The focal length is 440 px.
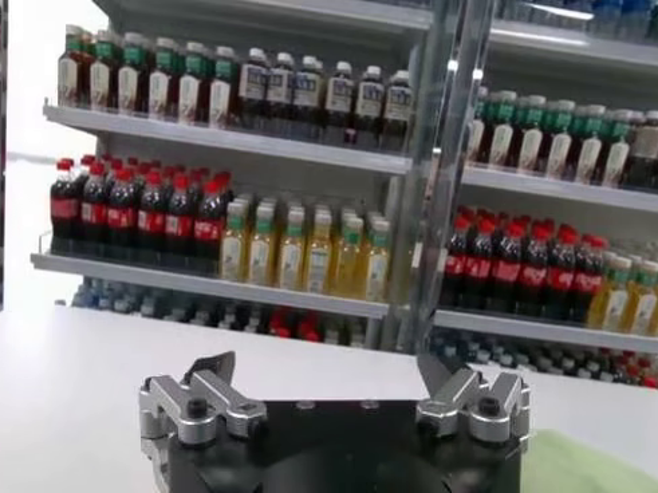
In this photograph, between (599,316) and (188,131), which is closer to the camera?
(188,131)

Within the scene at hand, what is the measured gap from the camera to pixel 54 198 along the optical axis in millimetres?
1033

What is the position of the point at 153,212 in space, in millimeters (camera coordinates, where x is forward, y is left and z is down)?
(1051, 428, -83)

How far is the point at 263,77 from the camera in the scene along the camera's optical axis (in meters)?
1.052

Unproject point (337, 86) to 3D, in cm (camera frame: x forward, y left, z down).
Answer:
(106.3, -1.7, -38.1)

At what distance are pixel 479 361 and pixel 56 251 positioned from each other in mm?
1130

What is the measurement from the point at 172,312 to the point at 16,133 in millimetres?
1060

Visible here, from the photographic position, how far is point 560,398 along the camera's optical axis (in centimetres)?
58.2

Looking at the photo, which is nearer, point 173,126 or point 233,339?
point 233,339

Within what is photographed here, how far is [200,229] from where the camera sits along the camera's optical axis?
1.066 m

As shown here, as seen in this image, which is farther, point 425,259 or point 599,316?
point 599,316

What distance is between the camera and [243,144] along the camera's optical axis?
1043 millimetres

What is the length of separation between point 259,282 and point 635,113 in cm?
104.4

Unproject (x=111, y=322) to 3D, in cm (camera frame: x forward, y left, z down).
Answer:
(57.0, 29.0, 10.1)

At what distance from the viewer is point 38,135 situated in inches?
63.65

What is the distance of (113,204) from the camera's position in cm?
104.0

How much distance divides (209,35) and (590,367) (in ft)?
4.825

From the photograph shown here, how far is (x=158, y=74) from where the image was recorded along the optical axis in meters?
1.027

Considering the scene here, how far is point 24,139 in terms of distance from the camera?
161.7cm

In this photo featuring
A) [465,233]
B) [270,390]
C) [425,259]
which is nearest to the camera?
[270,390]

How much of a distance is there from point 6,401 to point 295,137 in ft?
2.768

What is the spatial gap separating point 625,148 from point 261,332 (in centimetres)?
103.0

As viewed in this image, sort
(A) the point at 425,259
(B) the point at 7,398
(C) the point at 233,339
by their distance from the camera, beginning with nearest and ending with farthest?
(B) the point at 7,398
(C) the point at 233,339
(A) the point at 425,259
